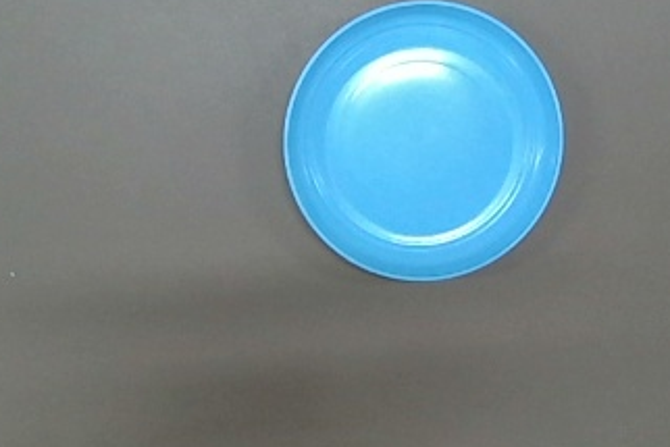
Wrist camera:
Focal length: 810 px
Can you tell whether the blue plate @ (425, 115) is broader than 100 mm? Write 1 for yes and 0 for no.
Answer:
1
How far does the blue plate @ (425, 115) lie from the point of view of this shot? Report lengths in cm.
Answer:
The depth is 58.0 cm.
